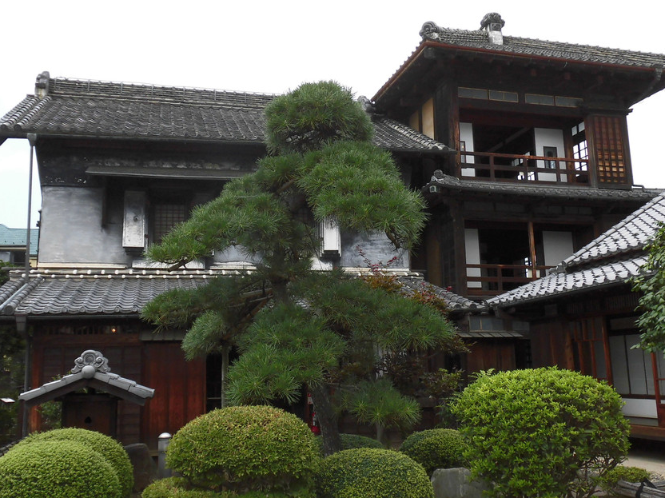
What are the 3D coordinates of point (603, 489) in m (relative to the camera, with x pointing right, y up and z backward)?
(3.28, -2.92, -7.58)

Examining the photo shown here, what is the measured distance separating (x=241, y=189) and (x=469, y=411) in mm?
3864

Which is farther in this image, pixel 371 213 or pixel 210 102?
pixel 210 102

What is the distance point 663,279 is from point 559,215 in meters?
11.4

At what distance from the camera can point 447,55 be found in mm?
16686

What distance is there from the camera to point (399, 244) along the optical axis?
744 centimetres

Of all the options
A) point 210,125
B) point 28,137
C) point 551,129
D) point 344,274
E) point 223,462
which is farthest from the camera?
point 551,129

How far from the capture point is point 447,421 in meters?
11.4

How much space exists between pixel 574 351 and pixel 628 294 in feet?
8.69

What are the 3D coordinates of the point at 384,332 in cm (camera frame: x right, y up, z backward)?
(61, -99, -730)

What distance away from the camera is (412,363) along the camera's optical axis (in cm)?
1121

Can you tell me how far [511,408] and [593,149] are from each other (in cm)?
1342

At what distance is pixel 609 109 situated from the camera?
18.4 m

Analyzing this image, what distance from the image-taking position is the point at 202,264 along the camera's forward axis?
14.4 metres

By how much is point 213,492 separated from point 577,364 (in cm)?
1082

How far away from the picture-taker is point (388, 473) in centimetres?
678

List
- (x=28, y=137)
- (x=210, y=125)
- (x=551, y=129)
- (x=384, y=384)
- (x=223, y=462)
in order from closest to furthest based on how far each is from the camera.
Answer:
(x=223, y=462) → (x=384, y=384) → (x=28, y=137) → (x=210, y=125) → (x=551, y=129)

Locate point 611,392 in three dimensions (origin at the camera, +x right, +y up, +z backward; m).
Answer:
(3.10, -1.60, -6.94)

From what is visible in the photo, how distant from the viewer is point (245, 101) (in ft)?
59.8

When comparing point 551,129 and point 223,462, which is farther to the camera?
point 551,129

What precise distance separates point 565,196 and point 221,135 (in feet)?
30.5

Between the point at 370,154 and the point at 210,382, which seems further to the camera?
the point at 210,382

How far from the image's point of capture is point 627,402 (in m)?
14.7
